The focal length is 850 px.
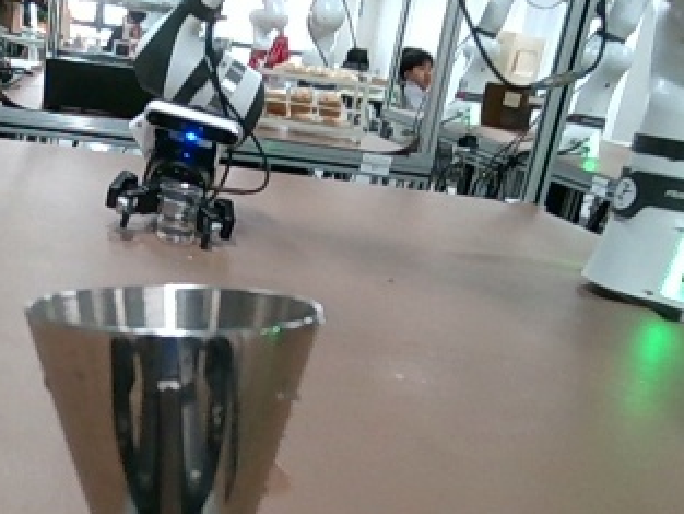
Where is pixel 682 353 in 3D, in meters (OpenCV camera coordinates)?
(0.330, 0.096, 0.871)

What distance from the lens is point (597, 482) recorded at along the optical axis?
0.54 meters

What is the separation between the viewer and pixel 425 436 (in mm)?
558

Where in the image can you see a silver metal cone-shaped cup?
[175, 429]

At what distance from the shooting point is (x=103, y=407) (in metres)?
0.12

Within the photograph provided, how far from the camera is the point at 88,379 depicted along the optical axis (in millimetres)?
115

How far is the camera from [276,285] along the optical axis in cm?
85.3

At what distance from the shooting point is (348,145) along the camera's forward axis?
2375 millimetres

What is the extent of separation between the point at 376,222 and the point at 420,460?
0.80 m

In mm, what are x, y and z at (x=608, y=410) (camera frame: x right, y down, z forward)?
(203, 118, 672)

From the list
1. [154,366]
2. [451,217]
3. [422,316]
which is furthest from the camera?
[451,217]

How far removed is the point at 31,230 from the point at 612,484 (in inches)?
25.06

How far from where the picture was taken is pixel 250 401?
0.393 feet

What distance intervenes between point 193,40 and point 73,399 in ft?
3.24

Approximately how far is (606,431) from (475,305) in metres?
0.30

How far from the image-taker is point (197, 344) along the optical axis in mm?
113

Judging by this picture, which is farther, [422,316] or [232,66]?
[232,66]

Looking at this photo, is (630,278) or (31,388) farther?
(630,278)
